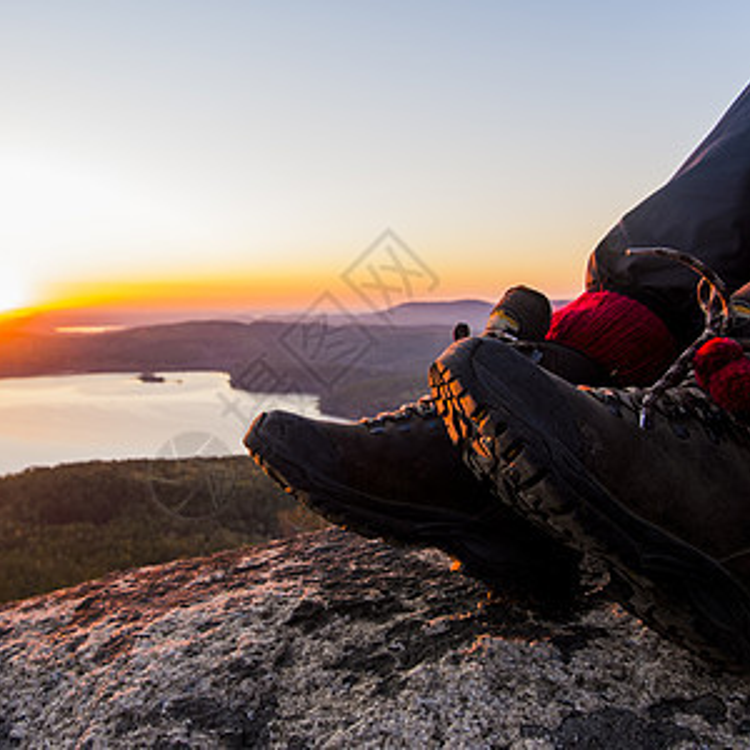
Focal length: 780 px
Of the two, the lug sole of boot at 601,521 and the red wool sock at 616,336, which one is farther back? the red wool sock
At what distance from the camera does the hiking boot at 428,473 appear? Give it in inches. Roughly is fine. 22 inches
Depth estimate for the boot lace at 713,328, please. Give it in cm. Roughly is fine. 51 centimetres
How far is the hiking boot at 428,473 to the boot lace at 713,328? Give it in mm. 212 millimetres
